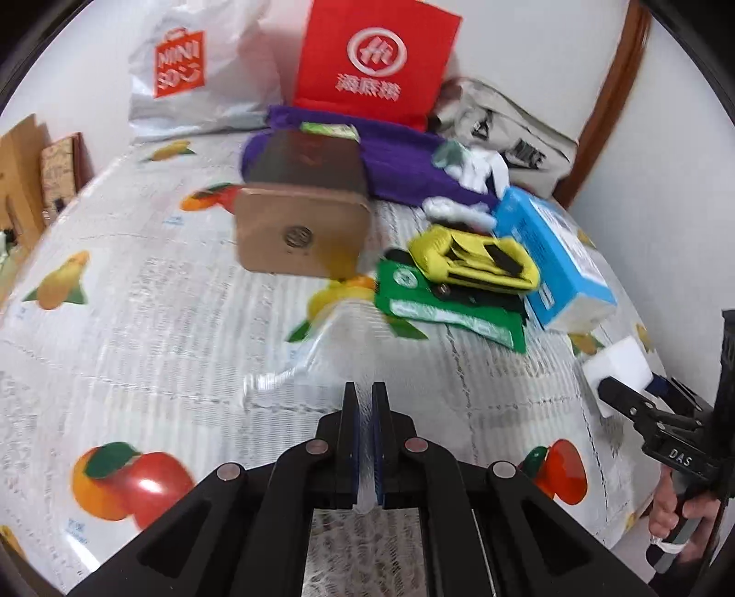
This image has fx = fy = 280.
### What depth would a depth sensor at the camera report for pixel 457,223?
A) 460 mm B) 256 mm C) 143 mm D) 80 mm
B)

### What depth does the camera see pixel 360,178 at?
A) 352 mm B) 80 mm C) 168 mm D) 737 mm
C)

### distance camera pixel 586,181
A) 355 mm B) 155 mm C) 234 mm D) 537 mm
D)

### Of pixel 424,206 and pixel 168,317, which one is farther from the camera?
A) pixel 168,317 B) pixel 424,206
B)

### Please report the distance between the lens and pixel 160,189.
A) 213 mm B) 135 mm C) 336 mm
A)

